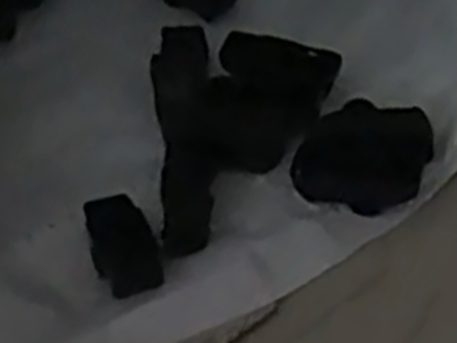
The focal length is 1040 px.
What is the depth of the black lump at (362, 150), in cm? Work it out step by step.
Endpoints: (293, 157), (433, 157)
True size ≈ 5.1 cm
Size in the image = 433 − 293 = 140 px
Distance = focal length × true size / size in the image = 1040 × 5.1 / 140 = 37.9 cm
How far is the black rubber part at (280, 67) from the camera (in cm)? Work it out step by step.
Endpoints: (219, 50), (334, 81)
True size ≈ 4.7 cm
Size in the image = √((334 − 219)² + (81 − 50)²) = 119 px
Distance = focal length × true size / size in the image = 1040 × 4.7 / 119 = 41.1 cm
